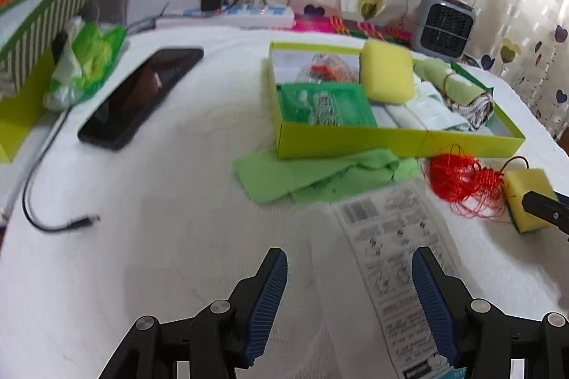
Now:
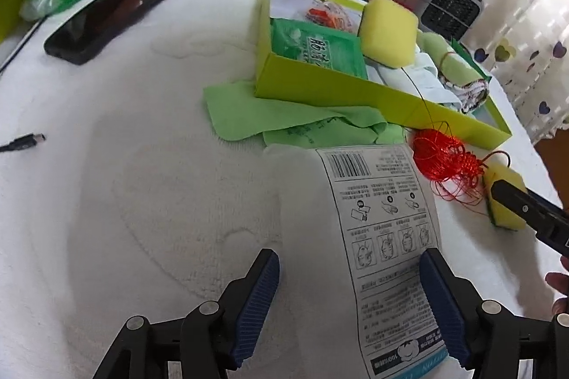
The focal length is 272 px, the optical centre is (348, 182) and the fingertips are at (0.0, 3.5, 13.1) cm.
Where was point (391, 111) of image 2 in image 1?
[402, 148]
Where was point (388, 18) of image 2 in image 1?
[383, 60]
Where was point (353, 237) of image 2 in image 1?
[370, 271]
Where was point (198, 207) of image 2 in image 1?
[245, 263]
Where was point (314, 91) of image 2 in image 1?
[328, 146]
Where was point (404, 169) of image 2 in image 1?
[412, 203]
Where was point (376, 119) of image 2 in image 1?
[389, 159]
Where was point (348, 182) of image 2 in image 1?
[359, 225]
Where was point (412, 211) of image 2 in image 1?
[424, 239]
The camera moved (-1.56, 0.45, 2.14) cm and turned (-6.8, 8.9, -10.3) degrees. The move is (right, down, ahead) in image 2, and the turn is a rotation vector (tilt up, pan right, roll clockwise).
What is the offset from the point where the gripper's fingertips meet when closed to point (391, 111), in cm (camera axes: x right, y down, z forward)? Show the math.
Match in image 1: (402, 148)
Lens distortion: small
Without the rotation = (402, 148) rotated by (6.8, -8.9, 10.3) degrees = (368, 122)
Shift in x = 368 − 391 = -23 px
Pixels from centre = 368 − 348 = 20 px
Depth = (focal length × move right − pixels from centre × move ahead) ÷ shift = (272 × (-1.56) − 20 × 2.14) ÷ (-23) = (-424.32 − 42.8) ÷ (-23) = -467.12 ÷ (-23) = 20.3 cm
Right of the camera ≈ 3.4 cm
Down from the camera ≈ -5.5 cm
Offset = (right, down, depth) − fingertips = (3.4, -5.5, 20.3) − (0.0, 3.5, 13.1) = (3.4, -9.0, 7.2) cm
If I closed now, would that point be between the fingertips? no
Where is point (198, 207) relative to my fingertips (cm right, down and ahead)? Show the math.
Match in image 1: (245, 263)
Lens distortion: too large to triangulate
Estimated depth ≈ 11.5 cm
Right of the camera ≈ -7.1 cm
Down from the camera ≈ 1.2 cm
Offset = (right, down, depth) − fingertips = (-7.1, 1.2, 11.5) − (0.0, 3.5, 13.1) = (-7.1, -2.3, -1.6) cm
If I closed now, would that point be between the fingertips? no
